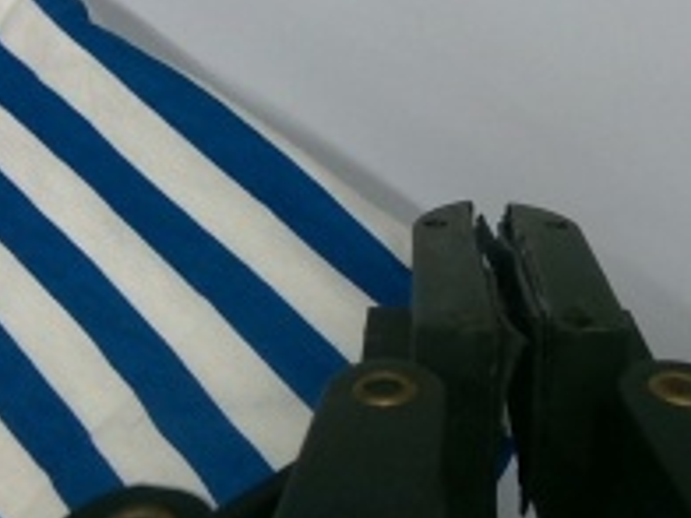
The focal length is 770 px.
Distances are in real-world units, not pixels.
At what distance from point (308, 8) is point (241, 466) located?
0.100 meters

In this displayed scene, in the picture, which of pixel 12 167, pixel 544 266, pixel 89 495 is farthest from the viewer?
pixel 12 167

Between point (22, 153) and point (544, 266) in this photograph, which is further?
point (22, 153)

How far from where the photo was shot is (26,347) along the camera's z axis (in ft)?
0.519

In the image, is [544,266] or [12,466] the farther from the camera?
[12,466]

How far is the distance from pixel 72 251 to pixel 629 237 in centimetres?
11.4

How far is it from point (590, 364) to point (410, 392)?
0.063ft

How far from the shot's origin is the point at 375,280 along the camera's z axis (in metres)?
0.151

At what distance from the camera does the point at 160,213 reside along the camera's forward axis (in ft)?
0.535

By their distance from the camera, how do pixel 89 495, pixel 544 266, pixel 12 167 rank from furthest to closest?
1. pixel 12 167
2. pixel 89 495
3. pixel 544 266

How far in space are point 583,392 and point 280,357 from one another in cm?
8.3

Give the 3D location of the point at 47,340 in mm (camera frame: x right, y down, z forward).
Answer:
(-58, 16, 158)

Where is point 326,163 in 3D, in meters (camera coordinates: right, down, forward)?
(-0.004, -0.020, 0.162)

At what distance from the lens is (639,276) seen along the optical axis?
148 millimetres

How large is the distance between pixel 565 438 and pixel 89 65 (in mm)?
139

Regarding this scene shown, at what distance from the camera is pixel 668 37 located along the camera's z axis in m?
0.162

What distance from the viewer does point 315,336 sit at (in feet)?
0.495

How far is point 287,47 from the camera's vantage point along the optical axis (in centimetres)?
17.1

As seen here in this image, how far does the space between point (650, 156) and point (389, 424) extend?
11.1 cm

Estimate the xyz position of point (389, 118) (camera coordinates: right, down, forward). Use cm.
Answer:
(1.0, -3.0, 16.4)

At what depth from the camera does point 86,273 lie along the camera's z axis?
0.530ft

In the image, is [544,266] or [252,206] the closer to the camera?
[544,266]

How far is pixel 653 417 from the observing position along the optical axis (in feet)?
0.219
